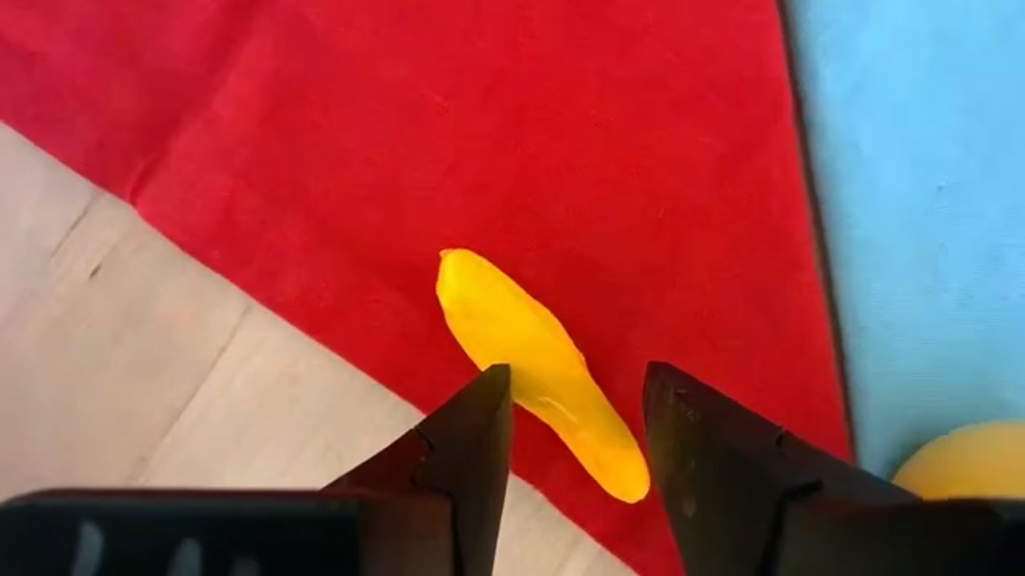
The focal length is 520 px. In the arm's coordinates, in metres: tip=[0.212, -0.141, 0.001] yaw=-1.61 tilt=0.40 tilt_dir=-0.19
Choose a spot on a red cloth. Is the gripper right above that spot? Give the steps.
Red cloth: at (479, 144)
Going straight down, the gripper lands at: (565, 384)
Gap right in the picture ≈ -0.018 m
Gap up in the picture ≈ 0.053 m
Picture right, in the arm's axes = (cos(yaw), sin(yaw)) = (cos(-1.61), sin(-1.61)) = (-0.039, -0.999)
Picture up, in the arm's axes = (-sin(yaw), cos(yaw)) = (0.999, -0.039)
Move = gap right · picture right + gap up · picture up = -0.018 · (-0.039, -0.999) + 0.053 · (0.999, -0.039) = (0.054, 0.016) m
New position = tip + move = (0.212, -0.141) + (0.054, 0.016) = (0.266, -0.125) m
Distance to move = √(0.054² + 0.016²) = 0.056 m
Lined up (within 0.02 m)? 0.056 ≥ 0.02, so no
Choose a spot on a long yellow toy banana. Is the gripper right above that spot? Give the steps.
Long yellow toy banana: at (537, 367)
Going straight down, the gripper lands at: (565, 384)
Gap right in the picture ≈ -0.006 m
Gap up in the picture ≈ 0.004 m
Picture right, in the arm's axes = (cos(yaw), sin(yaw)) = (cos(-1.61), sin(-1.61)) = (-0.039, -0.999)
Picture up, in the arm's axes = (-sin(yaw), cos(yaw)) = (0.999, -0.039)
Move = gap right · picture right + gap up · picture up = -0.006 · (-0.039, -0.999) + 0.004 · (0.999, -0.039) = (0.004, 0.006) m
New position = tip + move = (0.212, -0.141) + (0.004, 0.006) = (0.216, -0.135) m
Distance to move = √(0.004² + 0.006²) = 0.007 m
Lined up (within 0.02 m)? 0.007 < 0.02, so yes
